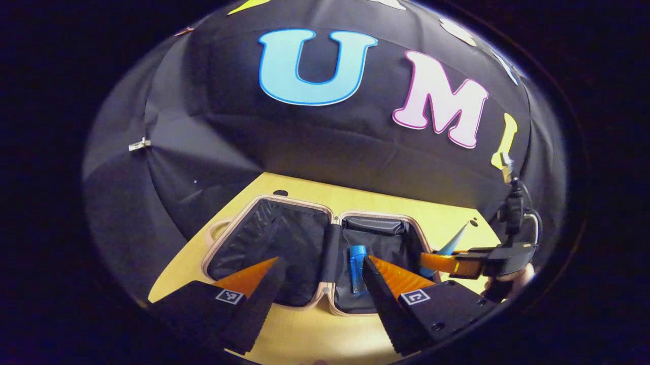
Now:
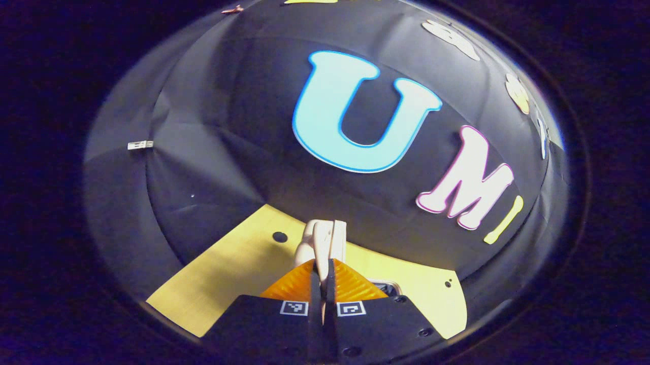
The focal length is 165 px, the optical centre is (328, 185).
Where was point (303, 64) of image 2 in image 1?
[256, 46]
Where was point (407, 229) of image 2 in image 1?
[400, 156]
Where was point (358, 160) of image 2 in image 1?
[323, 95]
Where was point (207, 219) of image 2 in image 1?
[213, 200]
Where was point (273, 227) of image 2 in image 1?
[274, 188]
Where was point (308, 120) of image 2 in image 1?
[271, 79]
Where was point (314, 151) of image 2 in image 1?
[283, 99]
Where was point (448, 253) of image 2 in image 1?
[459, 184]
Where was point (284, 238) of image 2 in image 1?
[285, 193]
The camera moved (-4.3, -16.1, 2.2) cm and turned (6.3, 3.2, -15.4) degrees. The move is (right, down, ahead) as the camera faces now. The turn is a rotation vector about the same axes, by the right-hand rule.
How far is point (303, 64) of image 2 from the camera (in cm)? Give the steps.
Match in image 1: (256, 46)
Lens distortion: too large to triangulate
Estimated depth ≈ 29.4 cm
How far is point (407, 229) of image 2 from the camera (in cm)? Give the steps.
Match in image 1: (400, 156)
Lens distortion: too large to triangulate
Estimated depth ≈ 48.9 cm
